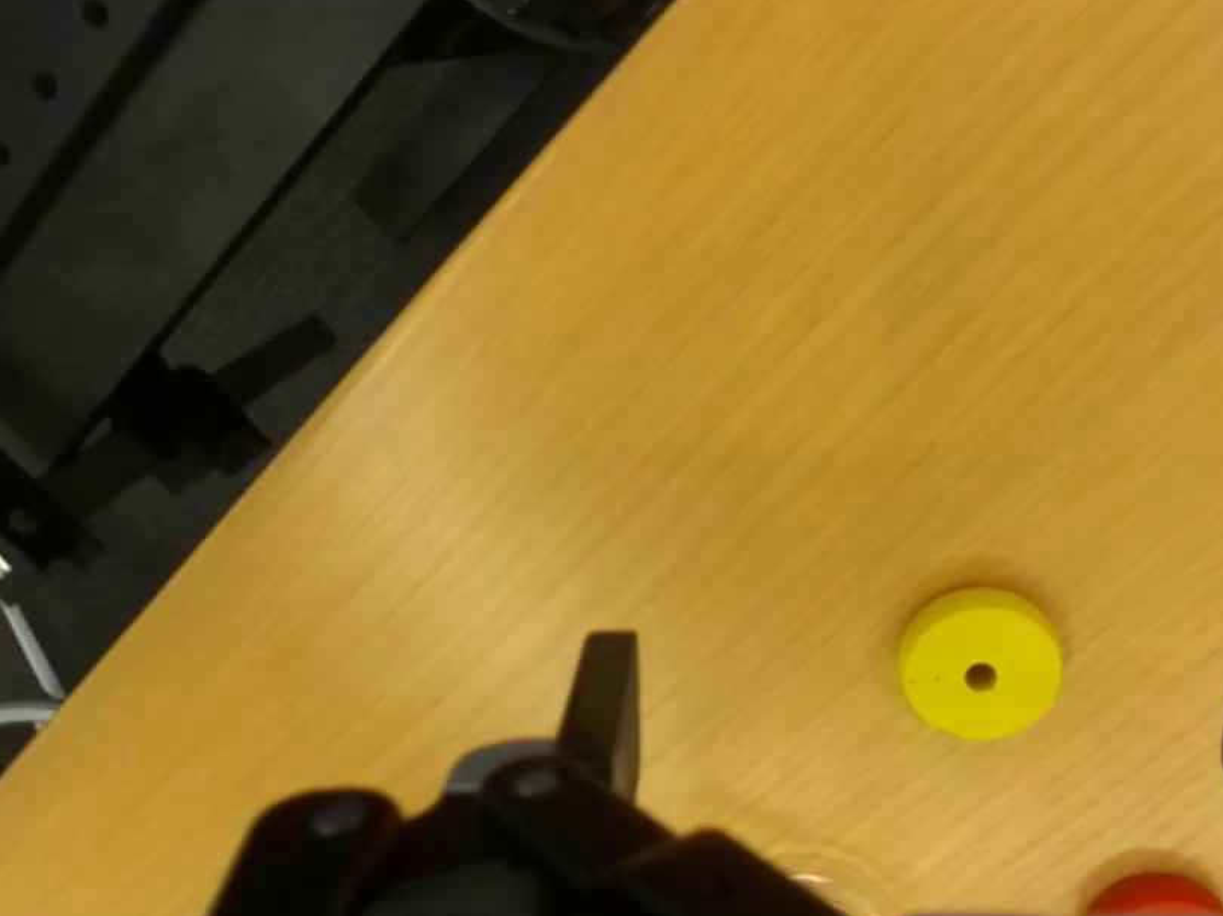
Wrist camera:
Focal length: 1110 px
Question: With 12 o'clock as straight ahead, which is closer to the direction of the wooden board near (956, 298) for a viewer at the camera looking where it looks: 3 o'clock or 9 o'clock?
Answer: 3 o'clock

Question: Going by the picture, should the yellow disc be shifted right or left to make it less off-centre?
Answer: left

